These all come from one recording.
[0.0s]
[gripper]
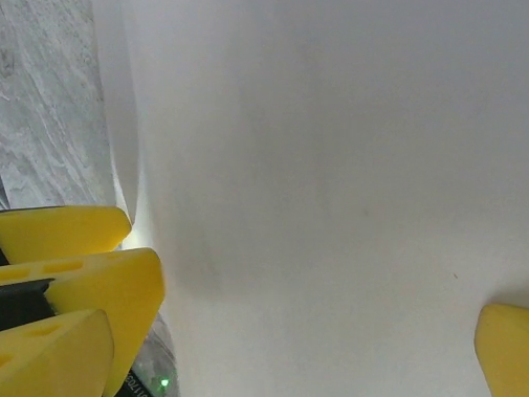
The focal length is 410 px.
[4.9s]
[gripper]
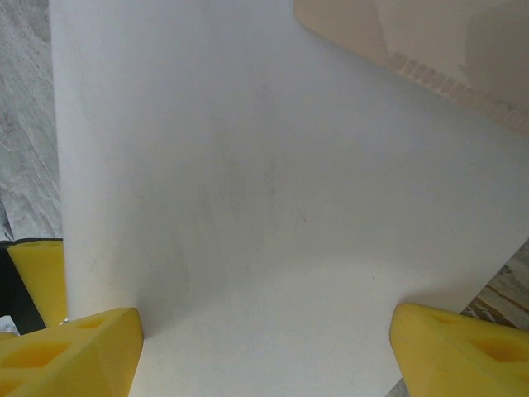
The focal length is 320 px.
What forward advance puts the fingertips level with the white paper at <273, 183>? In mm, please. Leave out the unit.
26
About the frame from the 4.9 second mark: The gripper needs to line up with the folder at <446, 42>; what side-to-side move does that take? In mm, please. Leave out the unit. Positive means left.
-35
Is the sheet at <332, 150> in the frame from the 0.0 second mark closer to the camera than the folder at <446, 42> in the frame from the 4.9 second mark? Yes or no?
no
